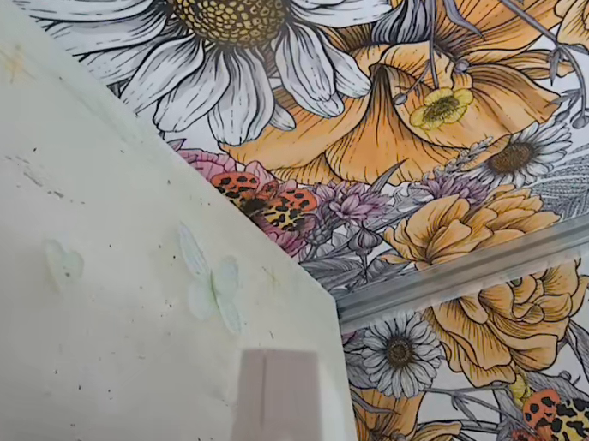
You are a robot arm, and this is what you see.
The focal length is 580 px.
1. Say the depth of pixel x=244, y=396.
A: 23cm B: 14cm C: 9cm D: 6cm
C
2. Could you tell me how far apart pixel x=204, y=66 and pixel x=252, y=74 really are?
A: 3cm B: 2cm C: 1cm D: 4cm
D
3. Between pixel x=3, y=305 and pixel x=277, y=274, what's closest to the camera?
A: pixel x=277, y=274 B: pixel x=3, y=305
B
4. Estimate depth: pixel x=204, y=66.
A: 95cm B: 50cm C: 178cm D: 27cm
B
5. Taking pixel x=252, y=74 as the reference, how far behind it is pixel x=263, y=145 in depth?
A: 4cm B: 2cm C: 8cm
C
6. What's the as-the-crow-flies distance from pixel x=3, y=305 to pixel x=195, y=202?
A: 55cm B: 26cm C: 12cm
B
